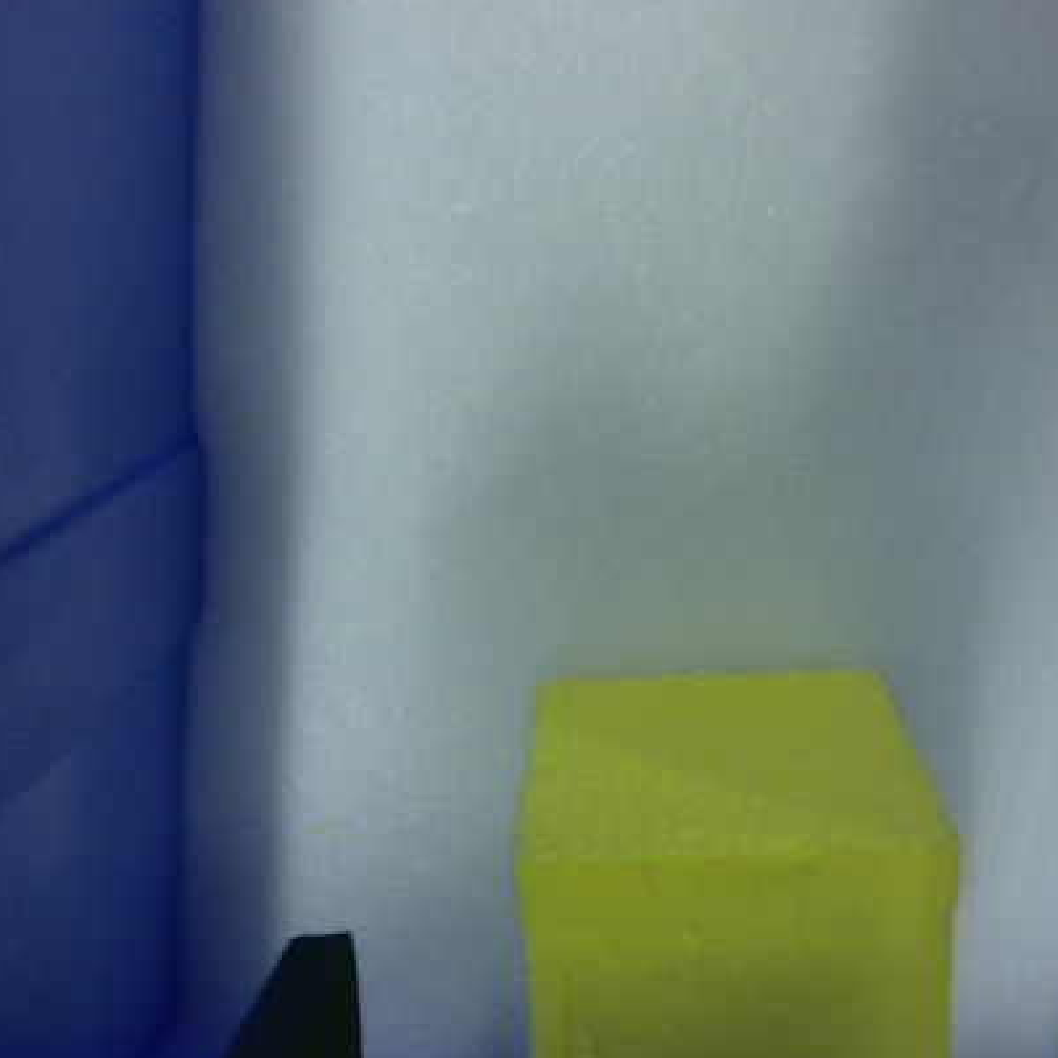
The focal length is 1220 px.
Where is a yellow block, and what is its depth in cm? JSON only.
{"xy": [740, 853], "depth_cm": 15.9}
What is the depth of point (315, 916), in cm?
22.6
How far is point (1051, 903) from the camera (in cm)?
22.5
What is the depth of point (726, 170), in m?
0.191
